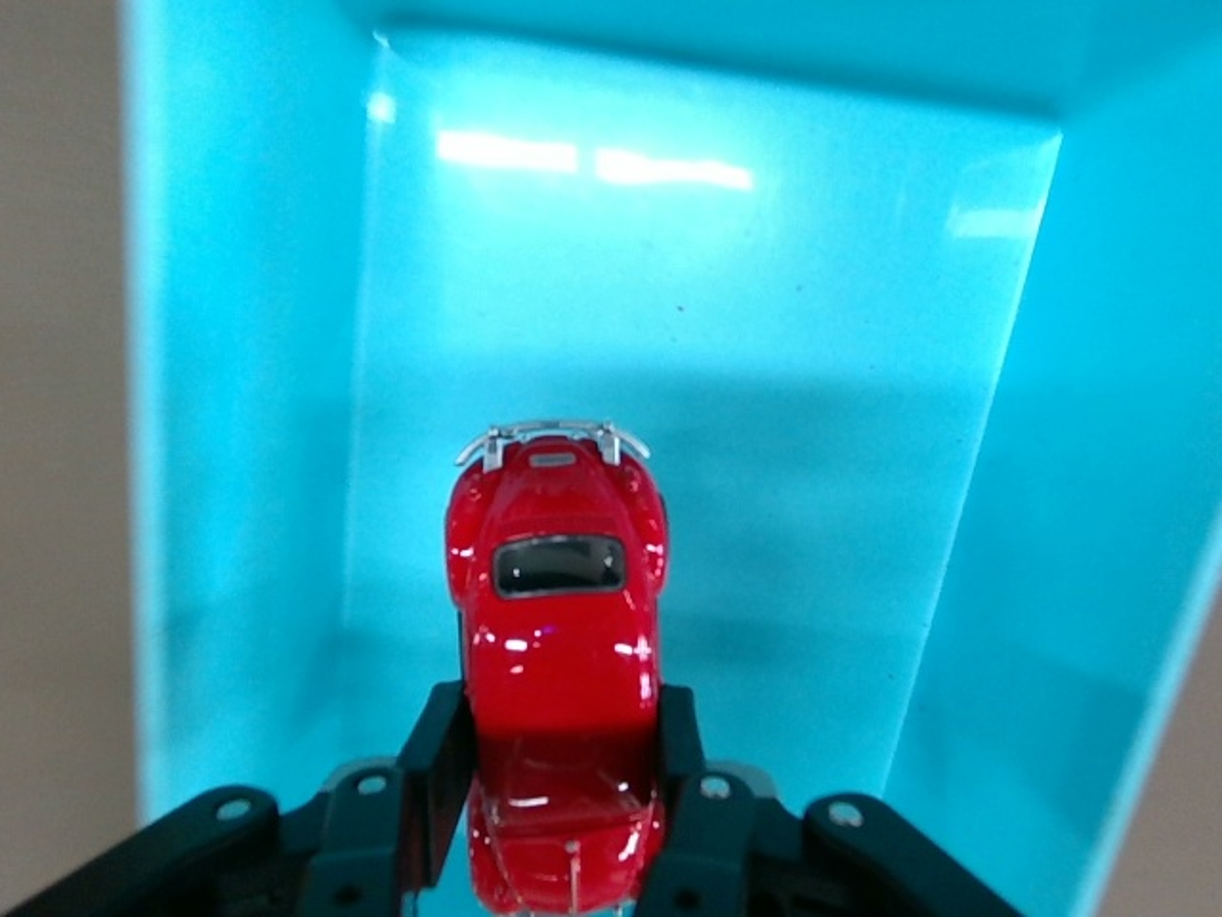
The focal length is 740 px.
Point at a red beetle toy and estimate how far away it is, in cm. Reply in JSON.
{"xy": [554, 520], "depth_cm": 13.8}
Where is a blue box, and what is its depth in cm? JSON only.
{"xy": [881, 258], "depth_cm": 23.6}
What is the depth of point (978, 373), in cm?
24.2
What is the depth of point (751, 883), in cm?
10.4
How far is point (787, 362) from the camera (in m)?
0.24
